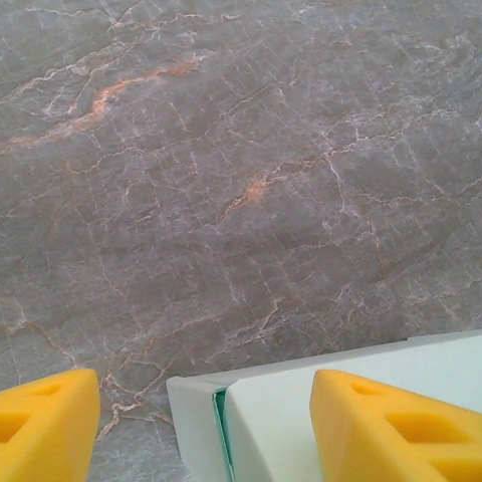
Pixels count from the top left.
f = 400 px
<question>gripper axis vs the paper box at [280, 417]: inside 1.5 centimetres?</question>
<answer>No</answer>
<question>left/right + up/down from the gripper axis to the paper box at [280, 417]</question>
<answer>2.2 centimetres to the right; 2.5 centimetres down</answer>
